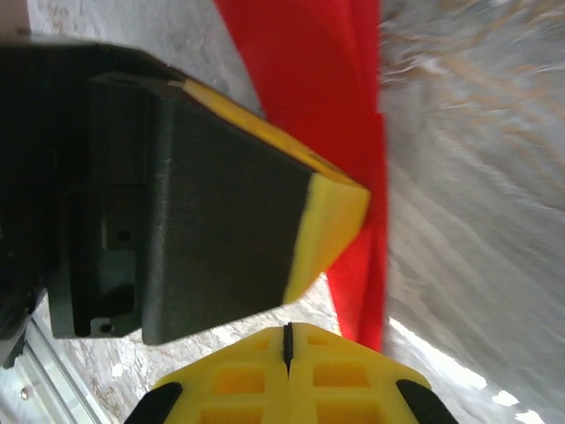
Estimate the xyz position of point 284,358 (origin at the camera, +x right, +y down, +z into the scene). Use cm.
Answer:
(0.0, 3.0, 7.2)

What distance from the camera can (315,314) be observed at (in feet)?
0.419

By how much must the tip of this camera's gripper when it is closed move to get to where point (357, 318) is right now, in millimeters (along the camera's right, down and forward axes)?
(24, 0, 23)

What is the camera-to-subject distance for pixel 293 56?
0.119 metres

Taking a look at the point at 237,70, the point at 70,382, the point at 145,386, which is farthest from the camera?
the point at 70,382

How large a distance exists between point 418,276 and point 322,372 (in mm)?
49

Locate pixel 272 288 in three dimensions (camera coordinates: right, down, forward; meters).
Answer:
(-0.003, 0.018, 0.084)

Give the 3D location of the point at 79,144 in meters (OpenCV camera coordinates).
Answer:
(-0.041, -0.014, 0.069)

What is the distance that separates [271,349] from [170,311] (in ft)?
0.081

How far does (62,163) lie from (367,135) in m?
0.083

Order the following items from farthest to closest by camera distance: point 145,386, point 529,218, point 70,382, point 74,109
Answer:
1. point 70,382
2. point 145,386
3. point 529,218
4. point 74,109

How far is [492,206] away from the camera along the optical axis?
93 mm

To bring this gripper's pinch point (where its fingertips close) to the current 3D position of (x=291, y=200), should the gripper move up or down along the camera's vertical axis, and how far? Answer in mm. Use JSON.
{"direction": "up", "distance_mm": 38}

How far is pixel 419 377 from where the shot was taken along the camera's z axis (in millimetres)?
64

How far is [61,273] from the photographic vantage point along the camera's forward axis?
74 mm

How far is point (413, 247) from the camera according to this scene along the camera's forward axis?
10.5 cm

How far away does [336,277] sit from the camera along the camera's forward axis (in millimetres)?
119

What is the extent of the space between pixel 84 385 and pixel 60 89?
0.253 metres

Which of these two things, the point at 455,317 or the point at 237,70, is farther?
the point at 237,70

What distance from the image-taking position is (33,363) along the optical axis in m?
0.291

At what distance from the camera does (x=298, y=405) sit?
56 mm

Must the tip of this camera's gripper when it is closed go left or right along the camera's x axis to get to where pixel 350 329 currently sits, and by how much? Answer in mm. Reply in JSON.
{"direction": "right", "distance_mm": 22}

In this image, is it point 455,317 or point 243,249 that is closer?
point 243,249

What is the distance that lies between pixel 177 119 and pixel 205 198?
1.6cm

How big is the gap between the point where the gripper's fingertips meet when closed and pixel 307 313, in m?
0.037

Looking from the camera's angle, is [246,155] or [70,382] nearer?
[246,155]
